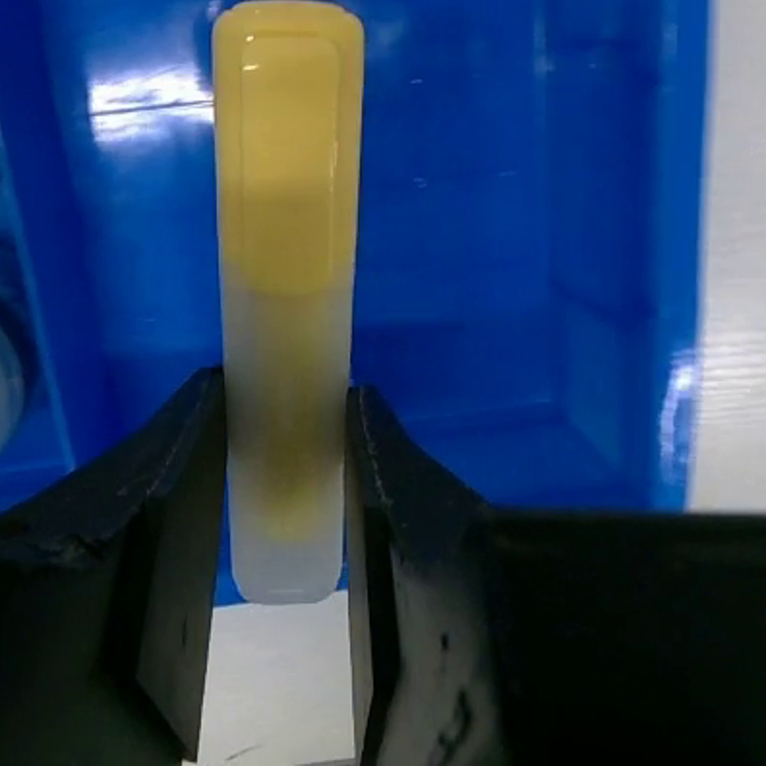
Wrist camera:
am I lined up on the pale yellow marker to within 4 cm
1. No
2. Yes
2
